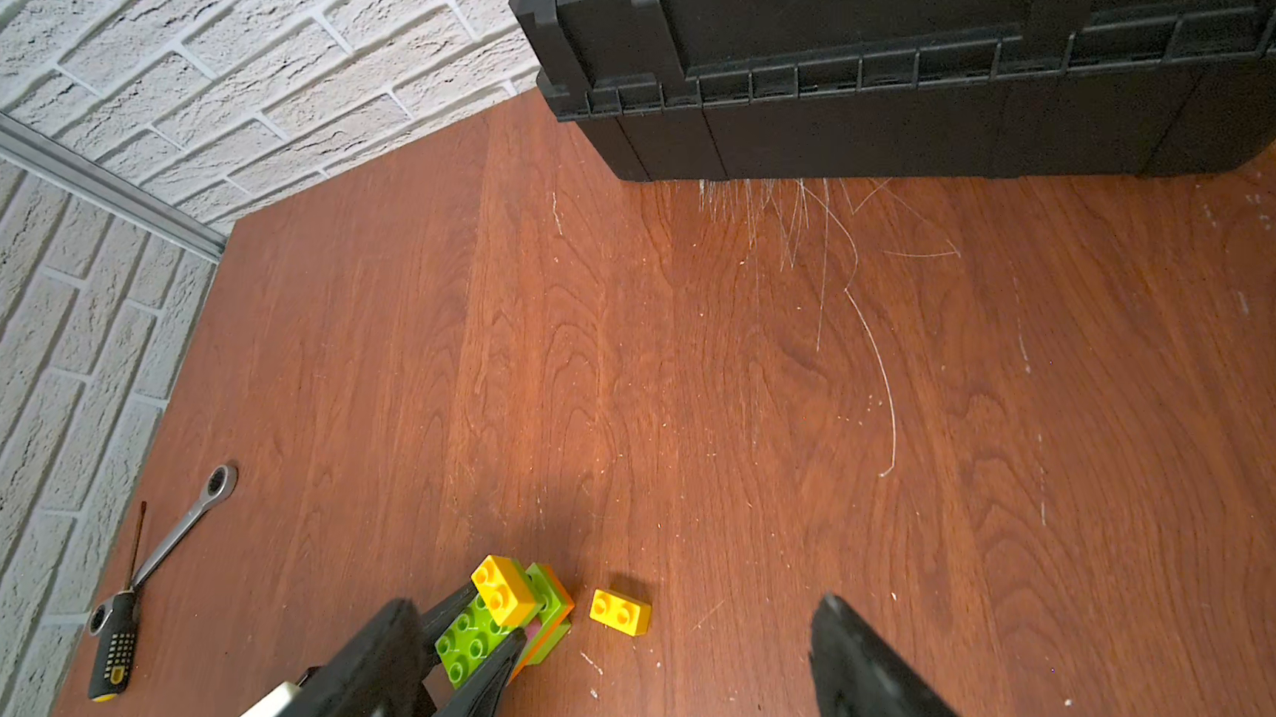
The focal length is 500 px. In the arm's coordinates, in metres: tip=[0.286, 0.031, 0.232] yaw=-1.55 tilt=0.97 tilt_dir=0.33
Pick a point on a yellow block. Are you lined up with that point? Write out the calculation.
Yellow block: at (507, 619)
Going straight down, the gripper lands at: (783, 608)
Gap right in the image ~ -0.144 m
Gap up in the image ~ -0.007 m
Image right, in the arm's axes = (cos(yaw), sin(yaw)) = (cos(-1.55), sin(-1.55)) = (0.021, -1.000)
Image up, in the arm's axes = (-sin(yaw), cos(yaw)) = (1.000, 0.021)
Move = gap right * image right + gap up * image up = -0.144 * (0.021, -1.000) + (-0.007) * (1.000, 0.021) = (-0.010, 0.144) m
Target = tip + move = (0.286, 0.031) + (-0.010, 0.144) = (0.276, 0.175) m
Distance to move = sqrt((-0.010)**2 + 0.144**2) = 0.144 m
Lined up (within 0.02 m)? 0.144 >= 0.02, so no
